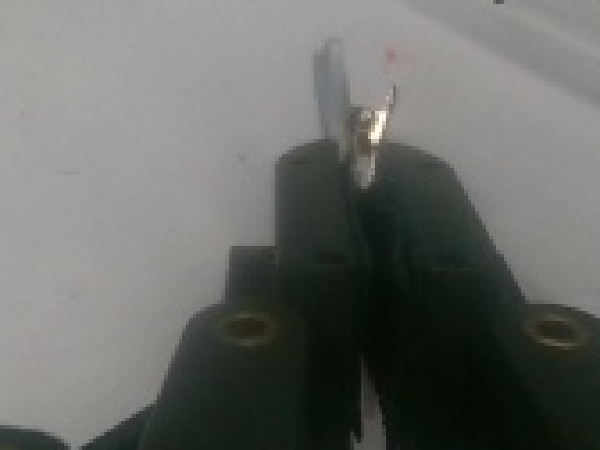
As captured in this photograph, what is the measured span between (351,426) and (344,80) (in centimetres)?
7.9

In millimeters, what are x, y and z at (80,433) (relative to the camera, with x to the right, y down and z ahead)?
(-33, 31, 119)

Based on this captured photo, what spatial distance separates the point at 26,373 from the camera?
0.124 metres

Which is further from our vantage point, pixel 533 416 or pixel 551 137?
pixel 551 137

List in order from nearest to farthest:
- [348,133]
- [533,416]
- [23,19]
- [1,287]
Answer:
[533,416] → [348,133] → [1,287] → [23,19]

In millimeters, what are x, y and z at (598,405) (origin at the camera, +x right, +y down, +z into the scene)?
(24, 14, 63)

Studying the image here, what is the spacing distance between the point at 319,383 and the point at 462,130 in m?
0.075

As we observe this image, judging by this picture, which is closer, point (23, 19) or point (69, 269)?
point (69, 269)

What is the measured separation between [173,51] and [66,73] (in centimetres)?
2.2

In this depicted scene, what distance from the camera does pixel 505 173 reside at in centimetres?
13.6

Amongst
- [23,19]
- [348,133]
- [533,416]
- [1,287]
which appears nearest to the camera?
[533,416]

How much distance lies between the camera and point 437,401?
79mm

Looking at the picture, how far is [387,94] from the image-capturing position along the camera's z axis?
147 millimetres

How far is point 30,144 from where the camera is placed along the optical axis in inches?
5.80

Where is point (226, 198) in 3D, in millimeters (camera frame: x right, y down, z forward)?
(-13, -5, 138)

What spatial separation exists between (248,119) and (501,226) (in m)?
0.051

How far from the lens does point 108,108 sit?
0.150 metres

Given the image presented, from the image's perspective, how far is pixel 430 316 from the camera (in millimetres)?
77

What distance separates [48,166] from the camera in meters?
0.144

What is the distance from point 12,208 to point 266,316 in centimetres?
8.2

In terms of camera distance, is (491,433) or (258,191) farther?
(258,191)

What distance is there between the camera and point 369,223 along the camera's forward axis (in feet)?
0.307

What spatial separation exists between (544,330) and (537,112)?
7.9 centimetres
